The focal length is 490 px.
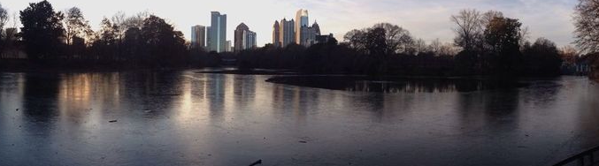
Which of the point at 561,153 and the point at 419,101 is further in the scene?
the point at 419,101

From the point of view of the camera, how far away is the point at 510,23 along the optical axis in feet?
218

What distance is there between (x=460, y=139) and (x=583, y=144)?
227 cm

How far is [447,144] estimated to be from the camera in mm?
9207

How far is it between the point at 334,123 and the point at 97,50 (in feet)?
250

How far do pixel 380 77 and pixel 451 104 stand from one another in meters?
37.3

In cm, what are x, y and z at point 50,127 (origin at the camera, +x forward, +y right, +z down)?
(1102, -552, 99)

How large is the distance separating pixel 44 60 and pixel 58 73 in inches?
737

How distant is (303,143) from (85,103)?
10613mm

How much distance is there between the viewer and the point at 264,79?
42943 mm

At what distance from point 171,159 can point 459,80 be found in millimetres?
42334

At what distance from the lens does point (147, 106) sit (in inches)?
638

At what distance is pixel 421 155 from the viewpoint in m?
8.09

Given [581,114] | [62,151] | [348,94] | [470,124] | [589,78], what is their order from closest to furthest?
[62,151] < [470,124] < [581,114] < [348,94] < [589,78]

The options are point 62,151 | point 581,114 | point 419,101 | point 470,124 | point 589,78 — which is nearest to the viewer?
point 62,151

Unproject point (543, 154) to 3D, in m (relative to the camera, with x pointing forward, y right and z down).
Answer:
(8.28, 4.23, 1.23)

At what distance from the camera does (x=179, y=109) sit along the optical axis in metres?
15.3

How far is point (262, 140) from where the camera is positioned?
955 centimetres

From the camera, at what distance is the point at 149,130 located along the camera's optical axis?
1077 centimetres

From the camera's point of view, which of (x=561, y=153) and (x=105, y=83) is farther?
(x=105, y=83)

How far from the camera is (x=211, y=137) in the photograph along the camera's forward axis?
9.92 m

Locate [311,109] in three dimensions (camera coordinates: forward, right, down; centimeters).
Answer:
(1559, 38, 87)

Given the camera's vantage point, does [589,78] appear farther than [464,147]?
Yes
